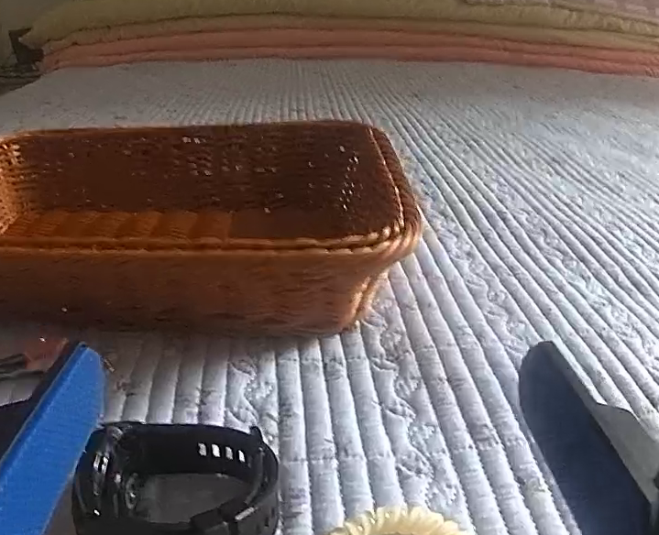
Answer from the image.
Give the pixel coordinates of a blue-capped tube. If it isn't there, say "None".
None
